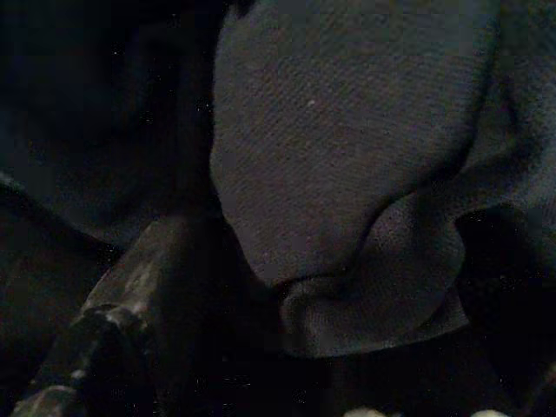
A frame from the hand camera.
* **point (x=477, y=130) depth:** 6.8 centimeters
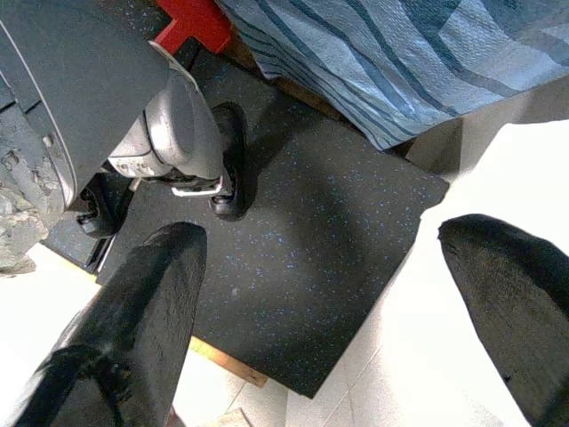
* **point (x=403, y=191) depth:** 61.5 centimeters
